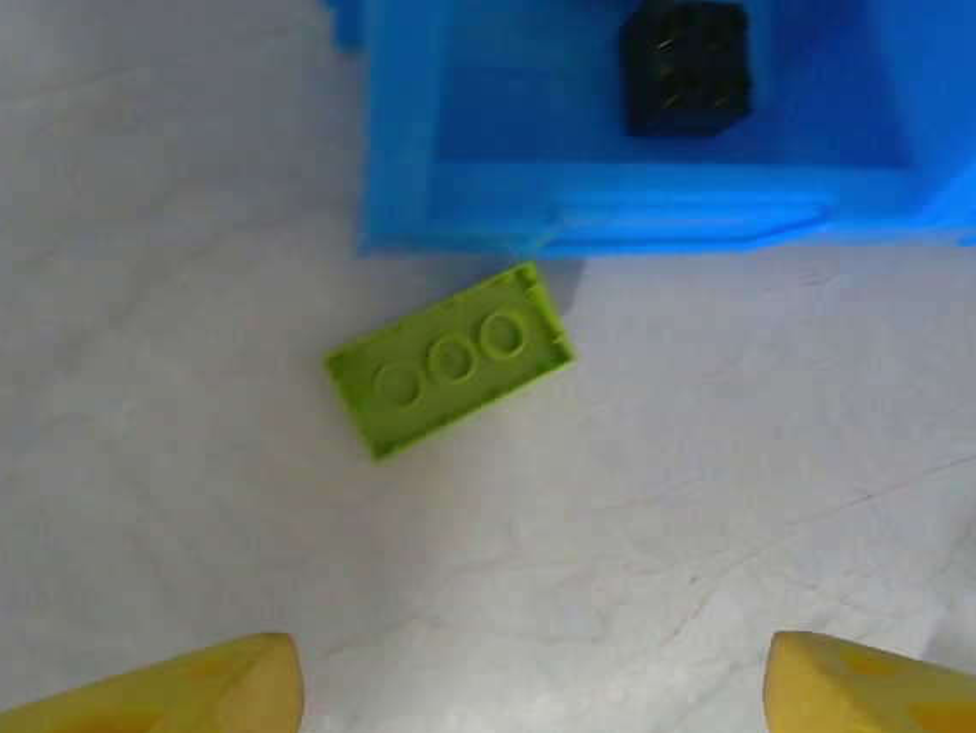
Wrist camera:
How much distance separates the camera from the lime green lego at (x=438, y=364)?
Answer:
about 186 millimeters
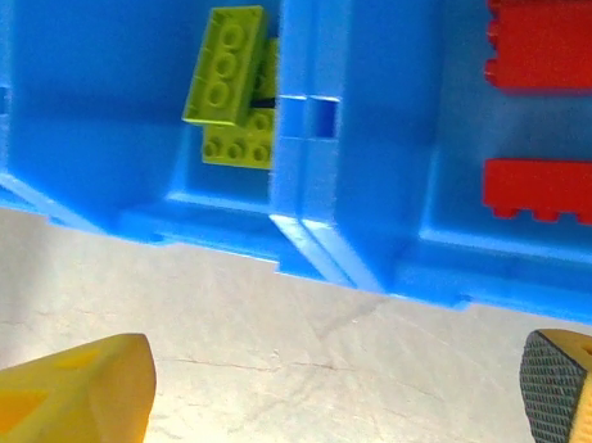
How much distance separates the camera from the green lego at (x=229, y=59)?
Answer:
about 262 millimeters
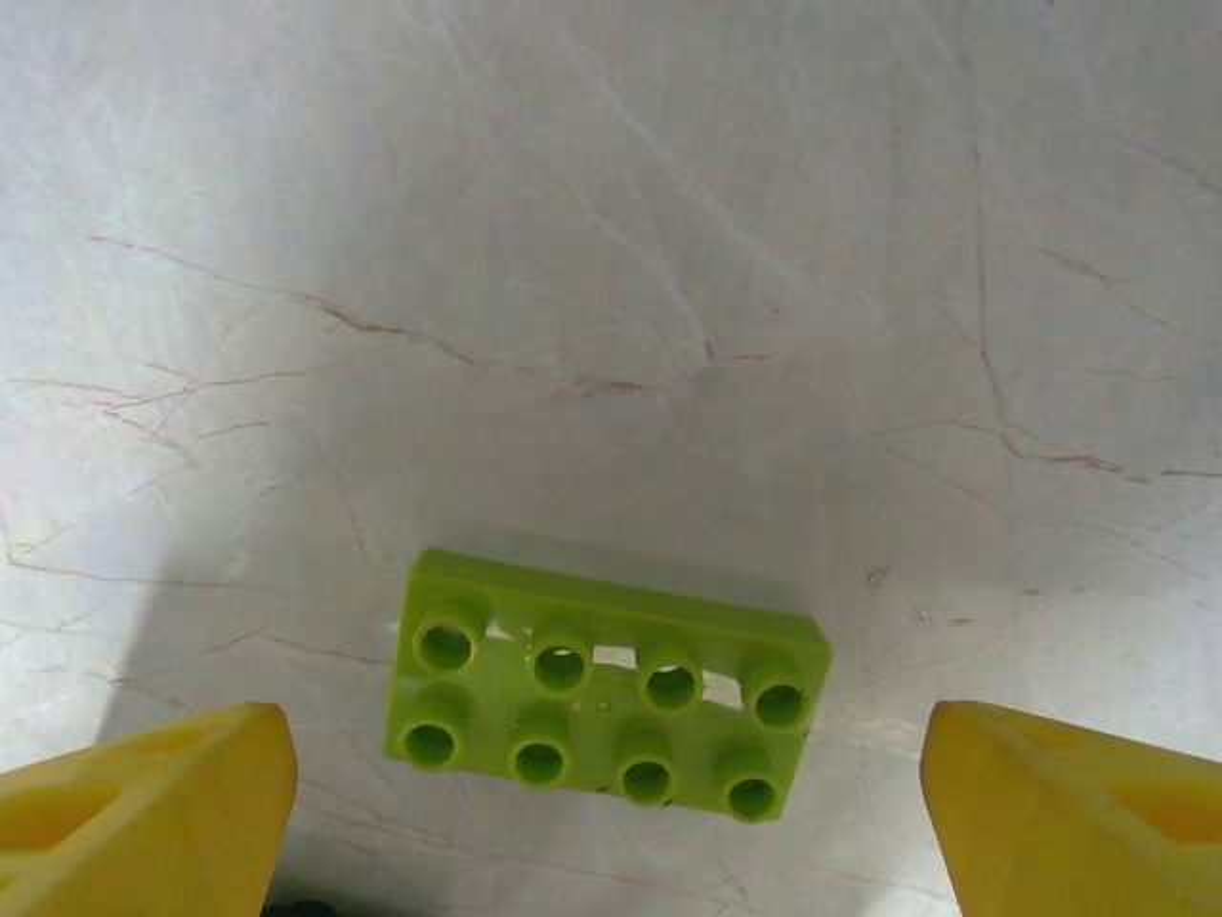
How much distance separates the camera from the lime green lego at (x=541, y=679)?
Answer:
about 105 millimeters
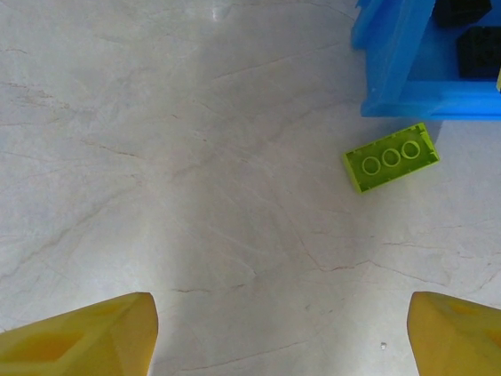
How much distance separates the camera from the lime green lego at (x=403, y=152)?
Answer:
about 250 millimeters
